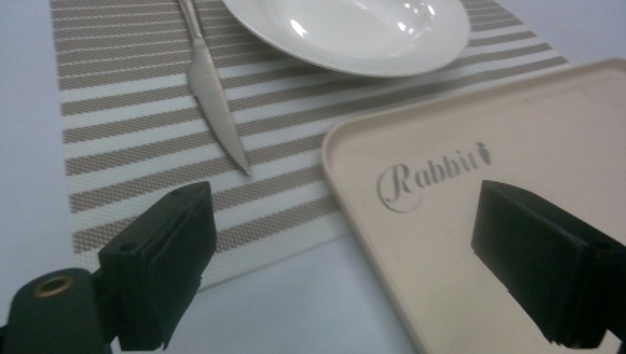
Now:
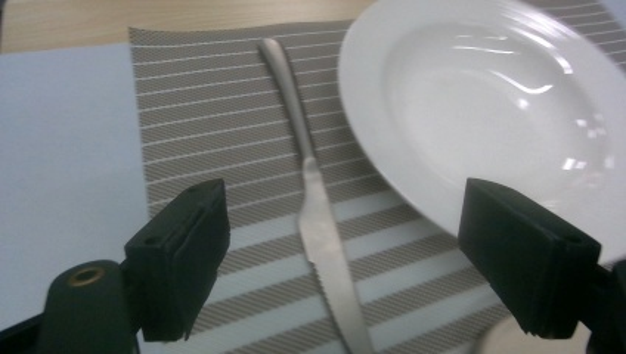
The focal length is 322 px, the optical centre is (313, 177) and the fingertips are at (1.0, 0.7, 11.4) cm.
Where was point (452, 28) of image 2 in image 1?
out of view
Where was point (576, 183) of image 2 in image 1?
[407, 40]
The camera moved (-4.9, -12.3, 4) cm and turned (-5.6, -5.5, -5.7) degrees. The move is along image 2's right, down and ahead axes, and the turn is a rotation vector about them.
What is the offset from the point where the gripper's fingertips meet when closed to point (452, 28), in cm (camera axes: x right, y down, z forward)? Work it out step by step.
Match in image 1: out of view, so can't triangulate
Depth by eye ≈ 24.0 cm
Right of the camera ≈ 10.5 cm
Down from the camera ≈ -11.2 cm
From the fingertips = (right, down, depth) − fingertips = (10.5, -11.2, 24.0) − (1.0, 0.7, 11.4) = (9.5, -11.9, 12.6) cm
If I closed now, would that point be between the fingertips? no
